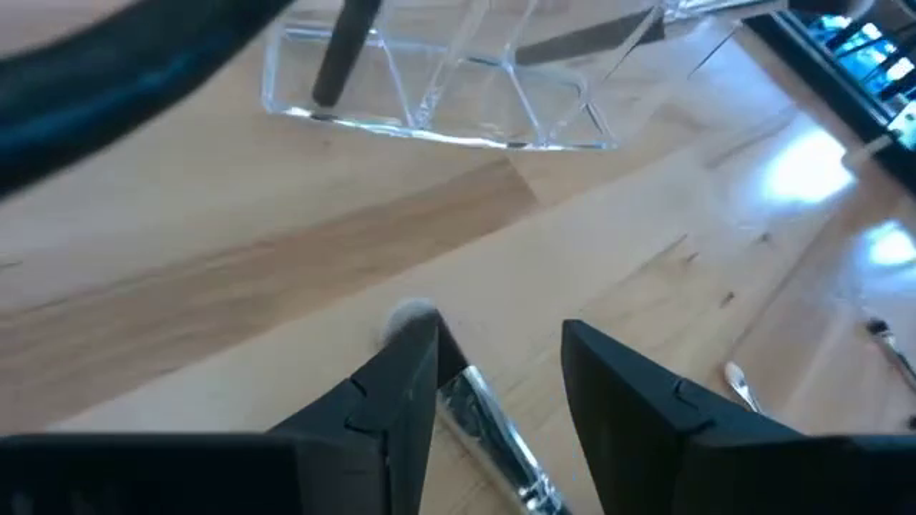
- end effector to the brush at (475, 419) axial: 2 centimeters
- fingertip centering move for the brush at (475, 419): left: 1 centimeter; down: 4 centimeters
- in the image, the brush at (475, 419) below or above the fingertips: below
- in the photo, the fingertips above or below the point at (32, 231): below
